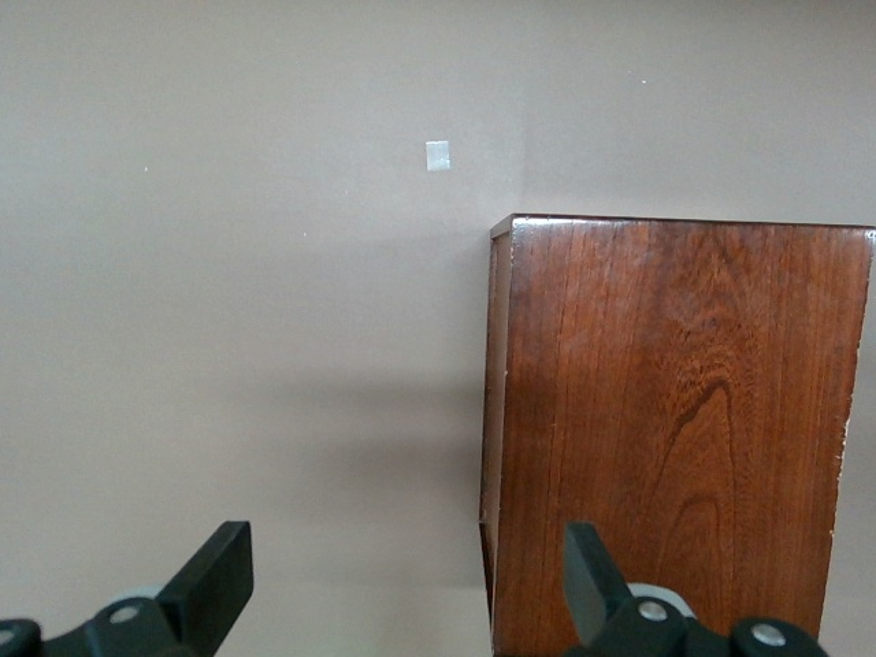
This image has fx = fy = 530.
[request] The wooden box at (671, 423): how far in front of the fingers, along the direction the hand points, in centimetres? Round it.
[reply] ~22 cm
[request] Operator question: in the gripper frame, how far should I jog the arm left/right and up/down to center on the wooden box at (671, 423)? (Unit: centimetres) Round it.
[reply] 18 cm right and 2 cm down
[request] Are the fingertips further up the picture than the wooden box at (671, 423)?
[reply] no
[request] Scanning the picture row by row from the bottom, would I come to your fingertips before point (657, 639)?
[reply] no
